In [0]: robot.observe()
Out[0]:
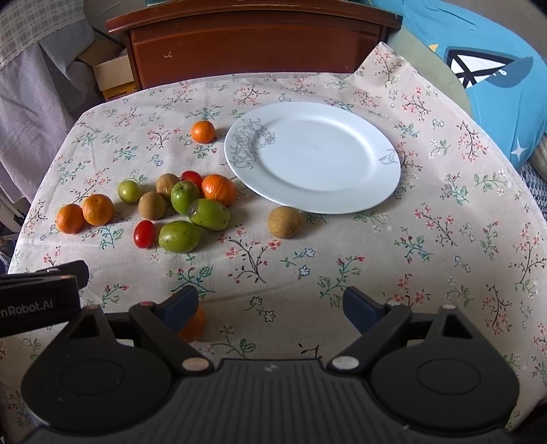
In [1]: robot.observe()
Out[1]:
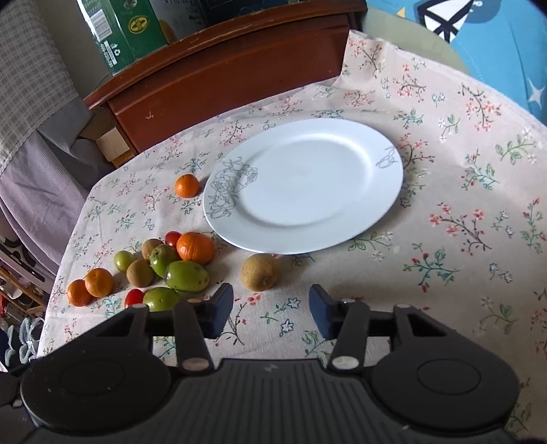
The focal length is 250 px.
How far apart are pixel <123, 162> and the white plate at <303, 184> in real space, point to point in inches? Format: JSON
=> {"result_in": 21}
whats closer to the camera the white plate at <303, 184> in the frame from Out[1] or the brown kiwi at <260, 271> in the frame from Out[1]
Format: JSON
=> {"result": "brown kiwi"}
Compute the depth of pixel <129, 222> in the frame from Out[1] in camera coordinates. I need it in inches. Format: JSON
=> {"result_in": 12}
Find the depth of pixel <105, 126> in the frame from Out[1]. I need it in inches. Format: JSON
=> {"result_in": 22}
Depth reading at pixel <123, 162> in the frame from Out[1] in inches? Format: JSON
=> {"result_in": 22}
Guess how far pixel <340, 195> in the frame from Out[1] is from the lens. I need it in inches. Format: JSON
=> {"result_in": 9}
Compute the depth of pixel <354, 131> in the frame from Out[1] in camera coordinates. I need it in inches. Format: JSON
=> {"result_in": 11}
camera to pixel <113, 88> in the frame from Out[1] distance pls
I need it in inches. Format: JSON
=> {"result_in": 12}
